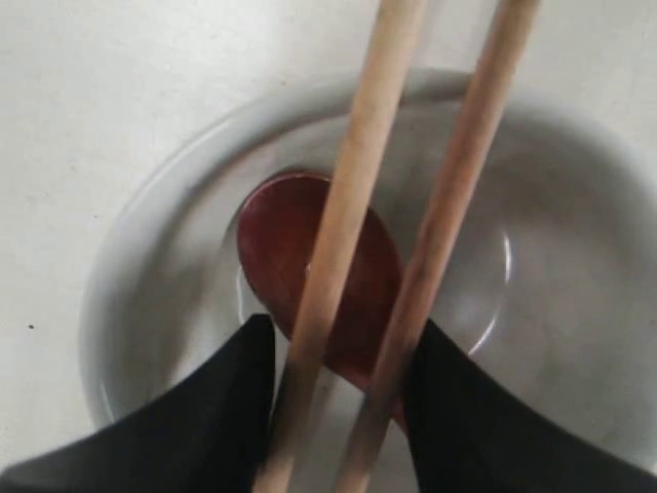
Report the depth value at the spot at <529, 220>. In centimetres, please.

13.8 cm

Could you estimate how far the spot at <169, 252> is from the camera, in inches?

4.7 in

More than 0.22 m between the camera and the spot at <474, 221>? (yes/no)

no

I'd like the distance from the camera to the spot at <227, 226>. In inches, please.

5.6 in

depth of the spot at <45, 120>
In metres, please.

0.141 m

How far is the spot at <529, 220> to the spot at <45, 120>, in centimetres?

13.6 cm

